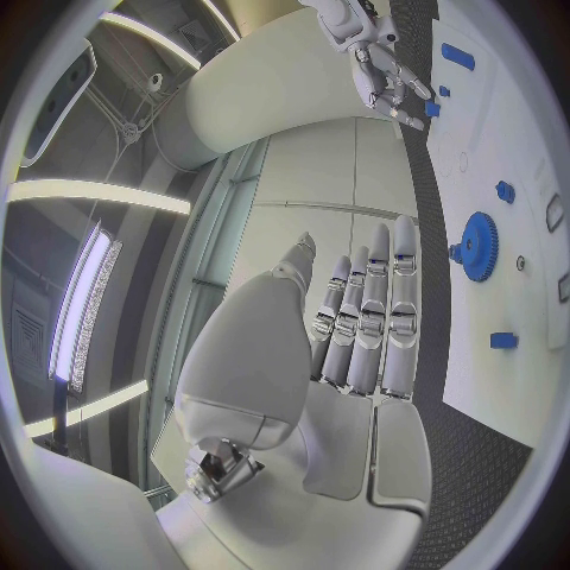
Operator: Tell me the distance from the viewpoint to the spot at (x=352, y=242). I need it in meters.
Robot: Roughly 1.053 meters from the viewpoint.
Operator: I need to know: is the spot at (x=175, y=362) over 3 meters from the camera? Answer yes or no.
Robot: no
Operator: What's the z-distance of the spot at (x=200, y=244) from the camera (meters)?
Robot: 1.713 meters.
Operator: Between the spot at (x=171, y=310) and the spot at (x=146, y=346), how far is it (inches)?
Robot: My estimate is 18.0 inches.
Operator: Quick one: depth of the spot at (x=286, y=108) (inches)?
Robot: It's roughly 46.9 inches from the lens.
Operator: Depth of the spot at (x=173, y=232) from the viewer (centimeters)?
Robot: Looks like 159.0 centimeters.
